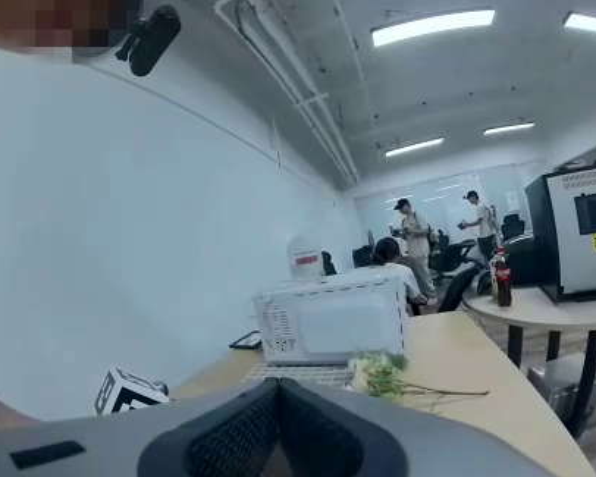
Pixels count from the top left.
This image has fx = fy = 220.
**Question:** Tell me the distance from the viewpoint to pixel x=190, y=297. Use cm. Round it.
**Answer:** 96 cm

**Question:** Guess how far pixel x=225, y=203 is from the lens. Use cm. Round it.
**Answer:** 139 cm

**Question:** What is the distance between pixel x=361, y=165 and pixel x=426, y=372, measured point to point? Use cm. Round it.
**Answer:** 568 cm

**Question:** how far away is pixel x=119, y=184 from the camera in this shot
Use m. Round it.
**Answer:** 0.75 m

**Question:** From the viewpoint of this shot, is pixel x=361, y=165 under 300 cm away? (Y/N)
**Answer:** N

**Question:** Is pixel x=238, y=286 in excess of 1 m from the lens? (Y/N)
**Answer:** Y

